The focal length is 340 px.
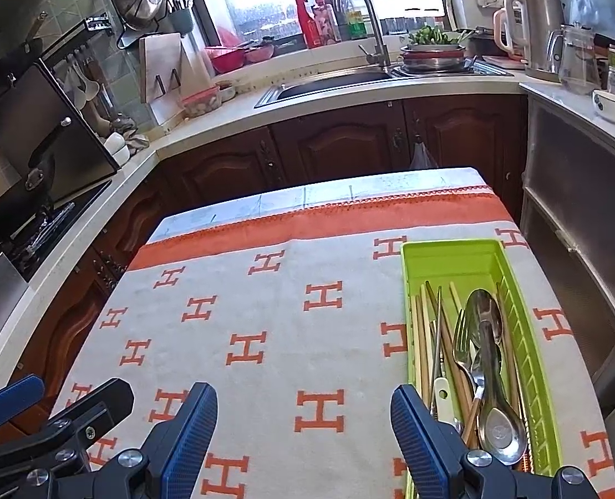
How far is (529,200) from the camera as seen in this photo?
42.22 inches

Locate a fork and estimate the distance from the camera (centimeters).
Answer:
(461,340), 34.6 centimeters

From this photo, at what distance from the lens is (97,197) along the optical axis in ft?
3.13

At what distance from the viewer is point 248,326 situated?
477 millimetres

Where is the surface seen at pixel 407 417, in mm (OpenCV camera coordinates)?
(31, 50, 91)

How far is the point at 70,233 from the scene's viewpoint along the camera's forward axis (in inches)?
30.96

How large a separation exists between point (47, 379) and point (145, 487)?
750 mm

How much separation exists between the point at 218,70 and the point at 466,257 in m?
1.75

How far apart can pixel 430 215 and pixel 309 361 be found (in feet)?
1.16

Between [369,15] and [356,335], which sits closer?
[356,335]

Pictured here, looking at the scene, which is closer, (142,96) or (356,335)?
(356,335)

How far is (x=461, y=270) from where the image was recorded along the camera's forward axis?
0.44 meters

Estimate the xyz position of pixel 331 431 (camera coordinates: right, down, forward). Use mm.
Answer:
(26, 190, 319)

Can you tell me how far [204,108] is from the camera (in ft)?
4.89

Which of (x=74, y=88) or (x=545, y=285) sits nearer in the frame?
(x=545, y=285)

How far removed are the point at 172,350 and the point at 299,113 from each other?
0.88 meters

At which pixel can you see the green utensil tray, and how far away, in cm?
(416, 272), 45.4 cm

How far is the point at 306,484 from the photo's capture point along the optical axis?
276 mm

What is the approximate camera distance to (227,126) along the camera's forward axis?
3.711ft
